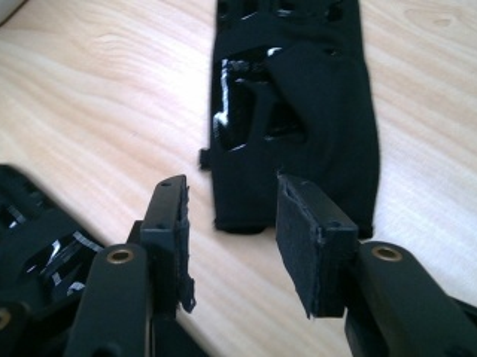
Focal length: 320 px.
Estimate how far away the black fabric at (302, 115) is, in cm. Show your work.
True span ≈ 9.5 cm
Edge pixels: (212, 112), (373, 119)
Span in pixels = √((373 - 212)² + (119 - 112)²) = 161 px
Depth = focal length · true span / span in pixels = 320 · 9.5 / 161 = 18.9 cm
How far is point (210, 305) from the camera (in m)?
0.172
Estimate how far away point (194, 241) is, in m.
0.185
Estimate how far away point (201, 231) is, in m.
0.187
